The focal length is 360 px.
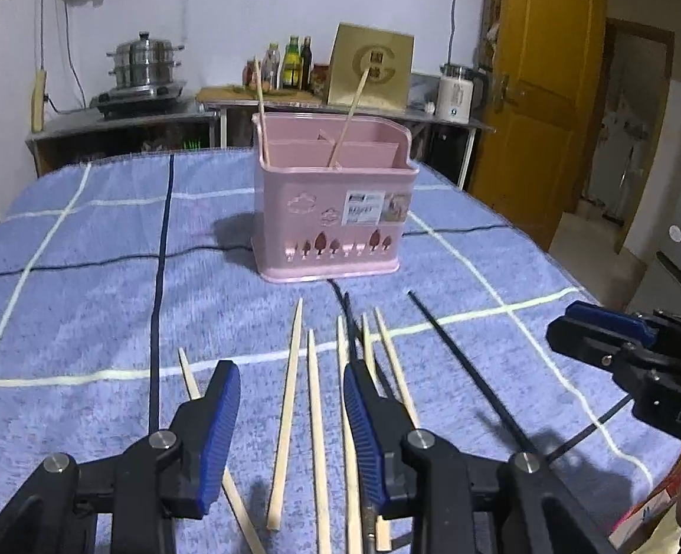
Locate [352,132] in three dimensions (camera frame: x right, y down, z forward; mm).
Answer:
(16, -158, 377)

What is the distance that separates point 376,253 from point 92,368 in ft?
0.921

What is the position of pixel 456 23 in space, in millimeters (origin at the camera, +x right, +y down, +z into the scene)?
(652, -1303, 1481)

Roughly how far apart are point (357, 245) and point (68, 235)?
13.56 inches

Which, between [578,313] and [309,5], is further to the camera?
[309,5]

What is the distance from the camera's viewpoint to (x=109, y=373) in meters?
0.217

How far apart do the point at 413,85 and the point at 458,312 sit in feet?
4.671

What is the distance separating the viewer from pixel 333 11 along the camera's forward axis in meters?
1.350

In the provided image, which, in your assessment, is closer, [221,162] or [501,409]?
[501,409]

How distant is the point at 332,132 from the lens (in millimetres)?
369

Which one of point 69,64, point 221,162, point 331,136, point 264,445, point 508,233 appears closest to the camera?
point 264,445

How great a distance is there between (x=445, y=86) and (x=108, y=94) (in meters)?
1.282

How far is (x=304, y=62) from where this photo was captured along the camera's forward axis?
1419 mm

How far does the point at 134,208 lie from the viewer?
423mm

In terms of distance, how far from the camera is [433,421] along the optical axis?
9.26 inches

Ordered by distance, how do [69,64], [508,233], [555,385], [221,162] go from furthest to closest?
[69,64], [221,162], [508,233], [555,385]

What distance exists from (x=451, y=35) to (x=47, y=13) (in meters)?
1.872

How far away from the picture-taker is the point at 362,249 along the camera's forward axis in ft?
1.180

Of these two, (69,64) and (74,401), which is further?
(69,64)

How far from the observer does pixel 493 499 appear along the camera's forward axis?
2.58 inches

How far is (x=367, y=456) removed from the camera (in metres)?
0.081

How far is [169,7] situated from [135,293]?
5.155 feet

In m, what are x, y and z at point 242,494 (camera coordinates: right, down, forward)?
(-0.052, 0.123, 0.173)
